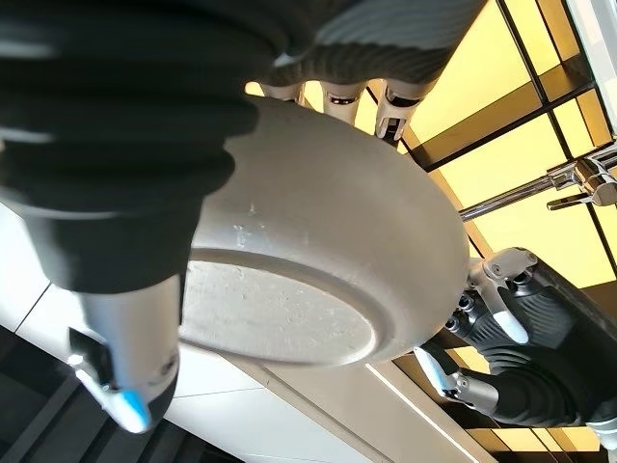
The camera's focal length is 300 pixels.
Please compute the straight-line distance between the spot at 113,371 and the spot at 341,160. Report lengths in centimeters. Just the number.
7.5
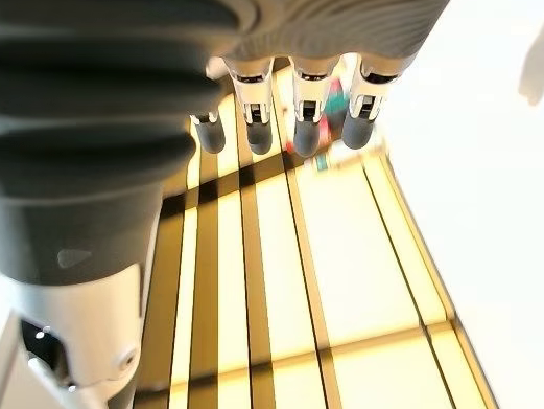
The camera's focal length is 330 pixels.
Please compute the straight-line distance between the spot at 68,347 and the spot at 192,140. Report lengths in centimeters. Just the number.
5.0
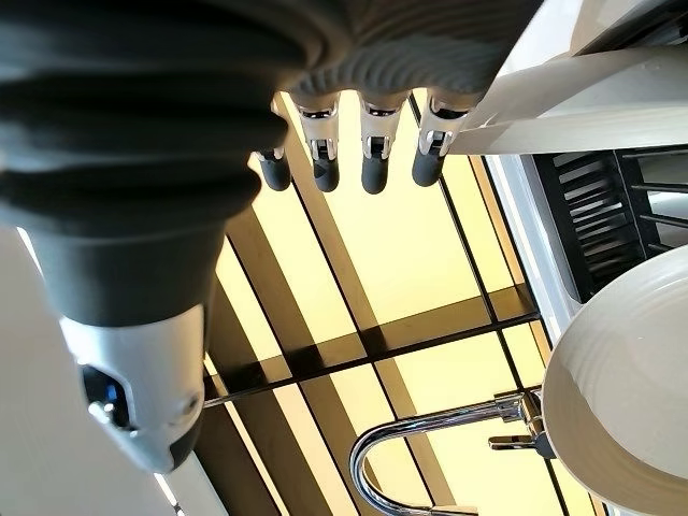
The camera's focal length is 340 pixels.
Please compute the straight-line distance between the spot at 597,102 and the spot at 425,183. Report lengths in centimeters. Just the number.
6.7
